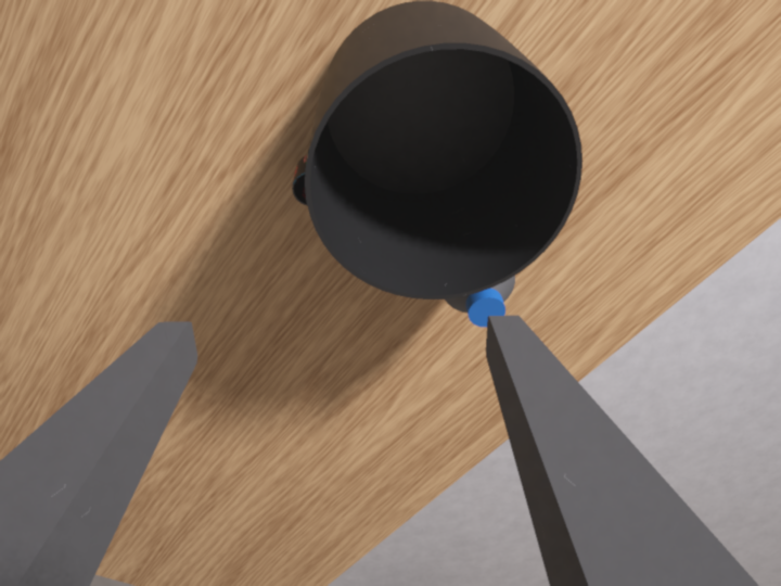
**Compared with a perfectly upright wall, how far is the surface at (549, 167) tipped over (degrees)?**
2 degrees.

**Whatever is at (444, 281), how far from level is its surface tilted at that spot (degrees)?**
90 degrees.

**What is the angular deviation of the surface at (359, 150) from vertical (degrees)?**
90 degrees.

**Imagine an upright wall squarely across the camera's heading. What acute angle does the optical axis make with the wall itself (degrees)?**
36 degrees.

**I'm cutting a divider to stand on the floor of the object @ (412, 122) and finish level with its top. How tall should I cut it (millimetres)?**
150 millimeters.

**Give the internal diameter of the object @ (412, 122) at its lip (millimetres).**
170 millimeters.

